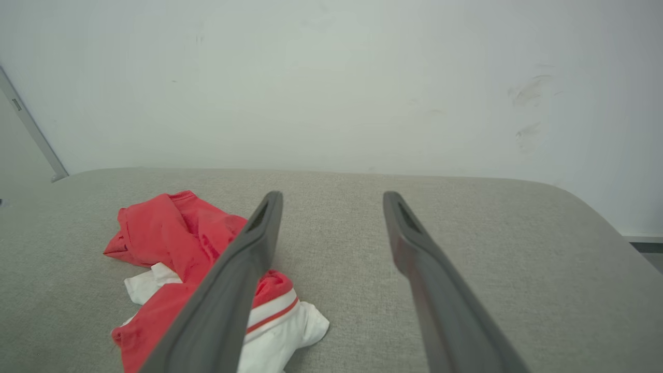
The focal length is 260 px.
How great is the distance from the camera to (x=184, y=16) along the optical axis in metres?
0.563

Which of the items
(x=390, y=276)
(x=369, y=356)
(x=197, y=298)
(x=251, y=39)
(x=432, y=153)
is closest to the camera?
(x=197, y=298)

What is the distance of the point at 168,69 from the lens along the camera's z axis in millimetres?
633

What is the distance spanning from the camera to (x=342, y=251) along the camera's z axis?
0.308 m

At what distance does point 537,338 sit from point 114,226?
54.3 cm

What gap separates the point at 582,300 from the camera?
24.2 centimetres

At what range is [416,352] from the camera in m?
0.212

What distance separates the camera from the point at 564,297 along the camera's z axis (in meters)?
0.246

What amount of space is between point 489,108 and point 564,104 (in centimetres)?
15.9

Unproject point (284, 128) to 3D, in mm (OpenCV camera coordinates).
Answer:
(-120, -146, 667)

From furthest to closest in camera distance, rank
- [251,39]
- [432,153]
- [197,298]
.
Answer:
[432,153], [251,39], [197,298]

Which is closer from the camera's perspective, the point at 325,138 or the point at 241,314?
the point at 241,314

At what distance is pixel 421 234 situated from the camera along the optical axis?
0.271 ft

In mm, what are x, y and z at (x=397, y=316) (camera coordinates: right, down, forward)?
(63, 126, 238)

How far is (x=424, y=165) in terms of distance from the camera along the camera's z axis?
65.9 cm

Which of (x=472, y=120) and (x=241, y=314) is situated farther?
(x=472, y=120)

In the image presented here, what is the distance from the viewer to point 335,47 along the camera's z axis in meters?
0.550

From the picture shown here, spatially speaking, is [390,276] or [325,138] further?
[325,138]

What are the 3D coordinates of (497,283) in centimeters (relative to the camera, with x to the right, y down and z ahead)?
(17.7, 10.6, 26.2)

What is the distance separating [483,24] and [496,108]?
0.179 meters

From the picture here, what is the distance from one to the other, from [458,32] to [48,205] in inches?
34.22

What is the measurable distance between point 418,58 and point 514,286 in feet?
1.539

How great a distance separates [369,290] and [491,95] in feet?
1.726
